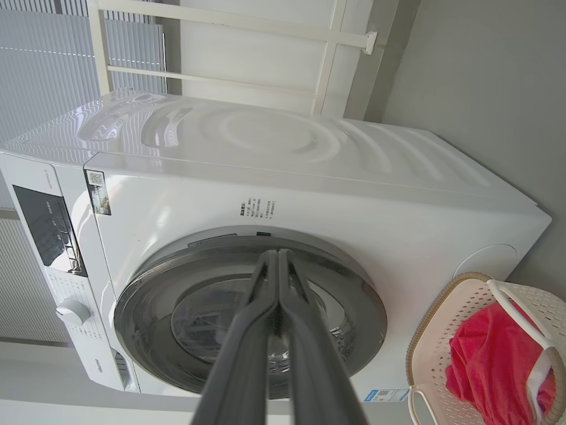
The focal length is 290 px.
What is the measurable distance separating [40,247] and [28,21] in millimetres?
1015

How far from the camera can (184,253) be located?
38.8 cm

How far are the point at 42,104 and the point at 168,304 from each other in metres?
1.153

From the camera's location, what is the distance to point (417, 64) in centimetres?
107.3

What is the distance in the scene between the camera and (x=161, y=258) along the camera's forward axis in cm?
39.9

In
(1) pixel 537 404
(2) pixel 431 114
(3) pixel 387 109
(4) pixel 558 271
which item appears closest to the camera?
(1) pixel 537 404

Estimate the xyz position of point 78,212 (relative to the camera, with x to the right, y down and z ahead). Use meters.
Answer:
(-0.300, -0.001, 0.407)

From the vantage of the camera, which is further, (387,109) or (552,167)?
(387,109)

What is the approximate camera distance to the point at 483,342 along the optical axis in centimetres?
46.1

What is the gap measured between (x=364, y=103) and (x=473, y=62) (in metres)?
0.539

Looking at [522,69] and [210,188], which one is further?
[522,69]

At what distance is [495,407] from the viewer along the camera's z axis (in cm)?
41.4

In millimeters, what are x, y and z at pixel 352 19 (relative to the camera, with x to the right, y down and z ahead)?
(256, -722, 1144)

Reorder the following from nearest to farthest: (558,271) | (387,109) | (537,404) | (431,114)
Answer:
(537,404)
(558,271)
(431,114)
(387,109)

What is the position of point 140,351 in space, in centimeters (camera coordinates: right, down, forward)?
(-25.4, 24.6, 48.3)

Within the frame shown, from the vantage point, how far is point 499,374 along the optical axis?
419 mm

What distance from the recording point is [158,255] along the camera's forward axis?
0.431 metres

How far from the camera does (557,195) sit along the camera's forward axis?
0.510 m

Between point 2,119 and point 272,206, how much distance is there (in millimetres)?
1344

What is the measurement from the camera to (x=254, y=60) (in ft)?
3.855

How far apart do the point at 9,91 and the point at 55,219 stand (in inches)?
41.73

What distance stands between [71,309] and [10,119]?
1069mm
